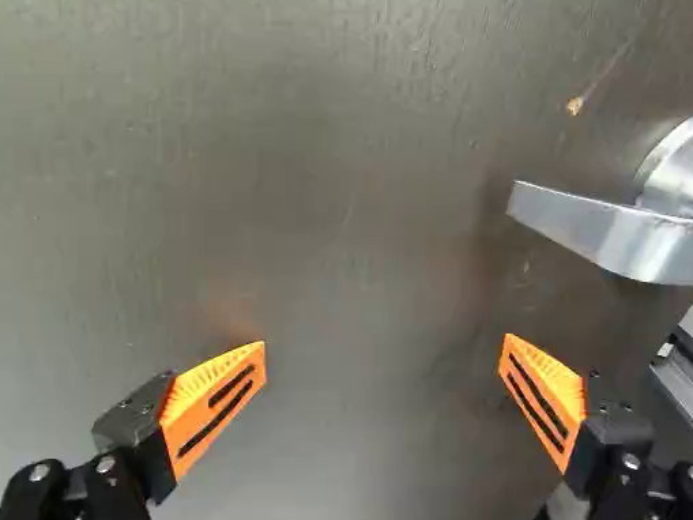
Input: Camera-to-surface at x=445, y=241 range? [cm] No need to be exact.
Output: 23
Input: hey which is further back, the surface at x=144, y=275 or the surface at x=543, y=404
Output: surface at x=144, y=275
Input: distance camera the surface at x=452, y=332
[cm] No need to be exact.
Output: 26
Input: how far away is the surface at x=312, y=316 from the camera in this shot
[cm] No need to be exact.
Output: 24
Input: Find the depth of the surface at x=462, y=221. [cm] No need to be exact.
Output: 22
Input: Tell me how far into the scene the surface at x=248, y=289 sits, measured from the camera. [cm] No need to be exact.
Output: 23
